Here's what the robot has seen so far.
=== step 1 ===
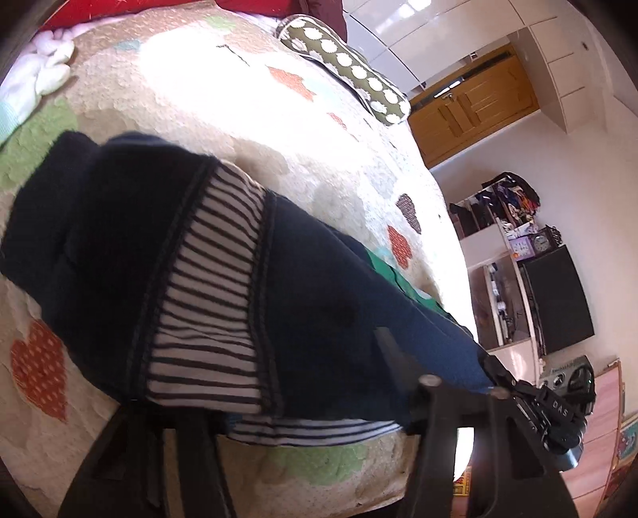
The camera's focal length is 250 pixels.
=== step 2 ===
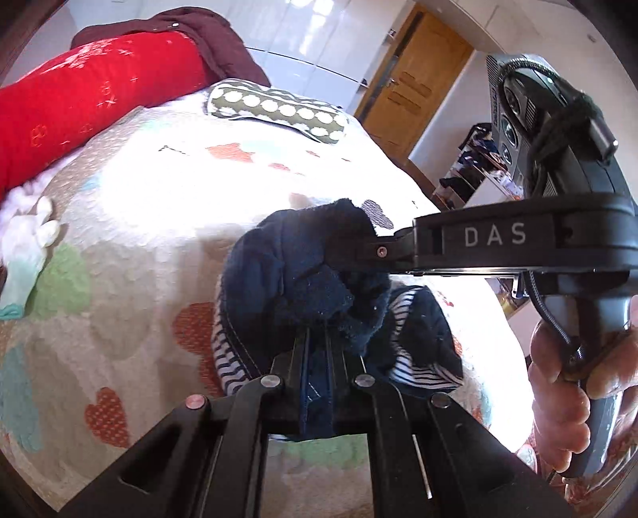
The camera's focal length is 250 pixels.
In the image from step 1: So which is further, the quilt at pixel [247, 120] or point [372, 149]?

point [372, 149]

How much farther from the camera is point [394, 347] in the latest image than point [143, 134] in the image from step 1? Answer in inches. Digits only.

4

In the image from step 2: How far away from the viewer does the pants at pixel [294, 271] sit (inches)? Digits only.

5

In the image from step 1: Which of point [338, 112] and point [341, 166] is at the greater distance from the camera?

point [338, 112]

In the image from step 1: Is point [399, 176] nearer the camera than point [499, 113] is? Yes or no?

yes

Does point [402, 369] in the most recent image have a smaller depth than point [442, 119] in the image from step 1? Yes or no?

yes

